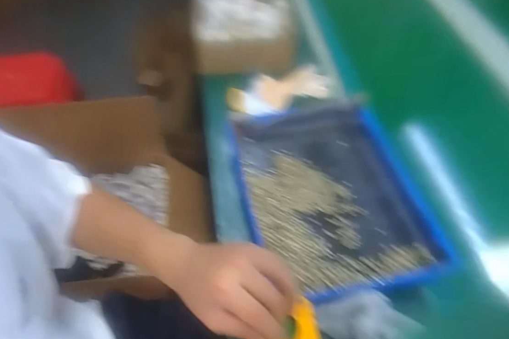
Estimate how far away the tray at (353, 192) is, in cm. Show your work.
Edge pixels: (316, 104), (358, 291)
True size ≈ 28.8 cm
Apparent size = √((358 - 316)² + (291 - 104)²) = 192 px
Focal length ≈ 340 px
Depth = focal length × true size / apparent size = 340 × 28.8 / 192 = 51.0 cm
